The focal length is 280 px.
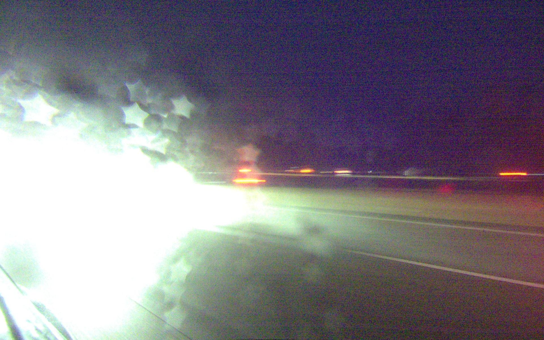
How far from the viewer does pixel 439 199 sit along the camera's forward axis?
891 centimetres

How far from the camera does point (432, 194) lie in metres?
9.08

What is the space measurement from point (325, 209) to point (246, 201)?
4.49 m

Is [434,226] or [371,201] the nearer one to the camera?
[434,226]

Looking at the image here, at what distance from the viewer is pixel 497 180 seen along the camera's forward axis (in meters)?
29.2

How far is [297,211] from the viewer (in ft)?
38.2

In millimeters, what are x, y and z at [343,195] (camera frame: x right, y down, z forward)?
(2975, 998, 11084)

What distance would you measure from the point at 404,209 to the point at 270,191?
6.07 meters

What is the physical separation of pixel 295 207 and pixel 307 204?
547 millimetres

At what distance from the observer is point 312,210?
11.2 meters

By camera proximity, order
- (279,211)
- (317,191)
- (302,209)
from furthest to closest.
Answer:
(279,211), (317,191), (302,209)

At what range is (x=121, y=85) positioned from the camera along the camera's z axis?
126cm

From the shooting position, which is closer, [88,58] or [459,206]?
[88,58]

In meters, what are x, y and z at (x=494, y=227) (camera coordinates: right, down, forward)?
(6.04, 1.50, 7.54)

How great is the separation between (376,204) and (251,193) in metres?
6.37

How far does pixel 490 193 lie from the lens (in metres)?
8.11

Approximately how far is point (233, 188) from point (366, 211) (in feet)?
24.9

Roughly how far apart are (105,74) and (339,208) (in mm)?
10492

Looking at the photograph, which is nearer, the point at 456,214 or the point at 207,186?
the point at 456,214

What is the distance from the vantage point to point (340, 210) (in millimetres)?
10920

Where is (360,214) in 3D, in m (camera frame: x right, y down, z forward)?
(3.37, 1.60, 10.32)

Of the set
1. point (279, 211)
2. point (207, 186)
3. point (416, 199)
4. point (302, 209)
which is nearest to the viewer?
point (416, 199)

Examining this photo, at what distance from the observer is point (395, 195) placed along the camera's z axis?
9809 mm
